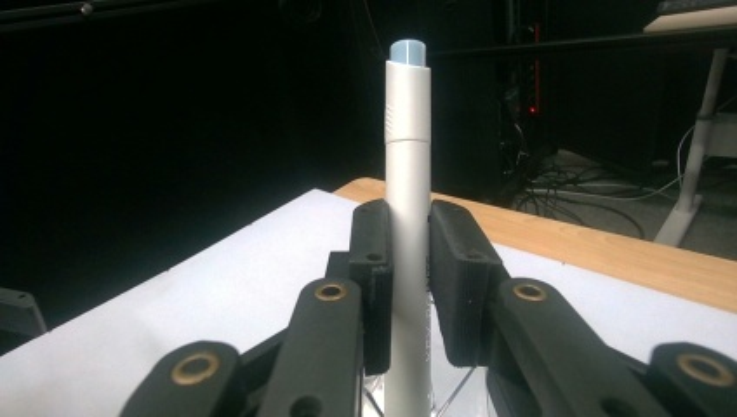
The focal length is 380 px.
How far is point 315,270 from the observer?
0.429 metres

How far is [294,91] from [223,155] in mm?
323

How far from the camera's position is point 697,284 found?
329 mm

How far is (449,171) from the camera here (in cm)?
163.6

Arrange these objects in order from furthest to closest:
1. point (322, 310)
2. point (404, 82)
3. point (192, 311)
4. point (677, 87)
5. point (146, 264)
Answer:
point (677, 87), point (146, 264), point (192, 311), point (404, 82), point (322, 310)

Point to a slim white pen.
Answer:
(405, 216)

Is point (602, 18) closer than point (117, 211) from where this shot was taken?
No

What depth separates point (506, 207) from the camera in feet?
5.606

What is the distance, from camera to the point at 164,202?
1.006 metres

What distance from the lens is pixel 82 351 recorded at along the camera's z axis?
37.6cm

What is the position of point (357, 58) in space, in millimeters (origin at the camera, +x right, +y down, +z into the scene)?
(-41, -541, 1361)

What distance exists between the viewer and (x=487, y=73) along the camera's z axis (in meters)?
1.444

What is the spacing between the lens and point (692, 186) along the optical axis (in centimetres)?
133.1

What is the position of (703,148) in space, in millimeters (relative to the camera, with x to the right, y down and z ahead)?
(1121, -200, 1257)

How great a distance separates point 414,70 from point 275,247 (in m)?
0.430

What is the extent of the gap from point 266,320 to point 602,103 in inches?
66.37

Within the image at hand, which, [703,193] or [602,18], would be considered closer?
[602,18]

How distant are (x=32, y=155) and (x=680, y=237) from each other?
6.178ft
